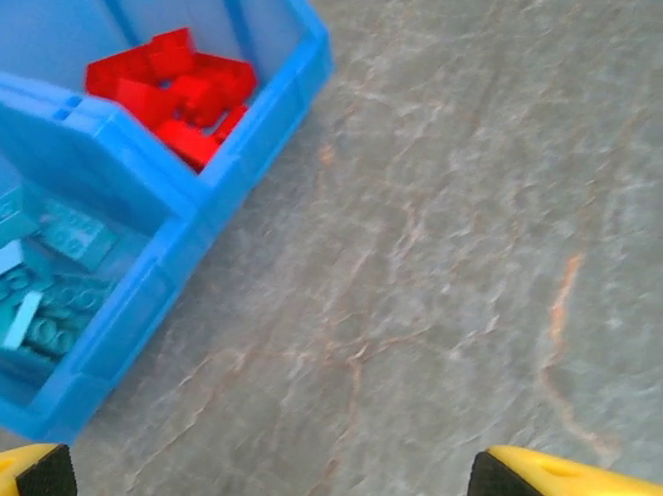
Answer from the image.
Please report the left/right offset of the blue lego at pixel (11,218) from the gripper.
left: 17.5 cm

gripper pushed 70 cm where it points... still short of the red lego at pixel (171,55)? True or false?
false

lateral/vertical alignment correction for the red lego at pixel (171,55)
left: 7.9 cm and up: 7.4 cm

Distance the end effector must still advance to draw even with the blue lego at pixel (11,218)?
approx. 23.7 cm

